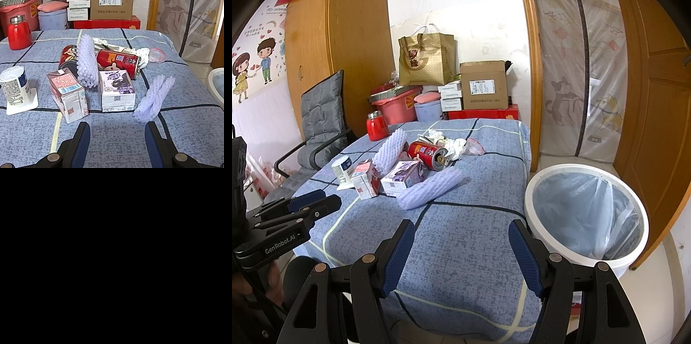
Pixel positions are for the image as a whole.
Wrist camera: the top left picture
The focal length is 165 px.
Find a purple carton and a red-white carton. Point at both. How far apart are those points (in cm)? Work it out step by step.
Purple carton: at (116, 89), depth ~ 24.4 cm
Red-white carton: at (67, 93), depth ~ 20.5 cm
Difference in the image plane ~ 6.4 cm
Depth difference = 24.4 - 20.5 = 3.9 cm
Distance = sqrt(difference in the image plane**2 + depth difference**2) = sqrt(6.4**2 + 3.9**2) = 7.5 cm
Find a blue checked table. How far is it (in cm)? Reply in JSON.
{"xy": [109, 152], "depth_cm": 19.3}
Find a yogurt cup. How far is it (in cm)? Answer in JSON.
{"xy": [15, 88], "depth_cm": 22.0}
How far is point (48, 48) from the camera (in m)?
0.446
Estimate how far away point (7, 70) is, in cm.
22.9
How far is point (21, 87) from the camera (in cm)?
22.7
